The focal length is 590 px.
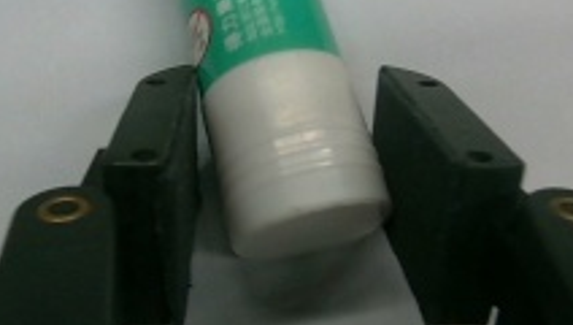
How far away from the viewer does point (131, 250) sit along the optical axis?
71 mm

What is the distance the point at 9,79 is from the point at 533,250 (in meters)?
0.098

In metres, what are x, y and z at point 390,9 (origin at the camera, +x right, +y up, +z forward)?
(0.022, 0.033, 0.126)

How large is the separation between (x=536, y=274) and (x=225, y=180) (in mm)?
41

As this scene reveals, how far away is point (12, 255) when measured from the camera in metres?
0.059

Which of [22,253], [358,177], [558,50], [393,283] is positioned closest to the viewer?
[22,253]

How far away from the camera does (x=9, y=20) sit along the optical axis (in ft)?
0.389

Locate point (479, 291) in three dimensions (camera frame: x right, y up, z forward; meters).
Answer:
(0.024, -0.016, 0.075)

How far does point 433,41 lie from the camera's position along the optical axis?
12.3 cm

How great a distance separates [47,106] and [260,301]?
0.182ft

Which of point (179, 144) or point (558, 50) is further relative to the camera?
point (558, 50)

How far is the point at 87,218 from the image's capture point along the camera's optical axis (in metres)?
0.065

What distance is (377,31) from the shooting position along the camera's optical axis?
0.123 meters

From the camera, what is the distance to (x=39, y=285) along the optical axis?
56 mm

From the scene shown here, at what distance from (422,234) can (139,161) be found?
0.037m

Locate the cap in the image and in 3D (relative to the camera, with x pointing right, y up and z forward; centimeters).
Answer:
(295,174), at (0.1, -0.2, 7.9)

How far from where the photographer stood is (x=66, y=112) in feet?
0.364

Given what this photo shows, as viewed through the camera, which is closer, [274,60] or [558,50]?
[274,60]
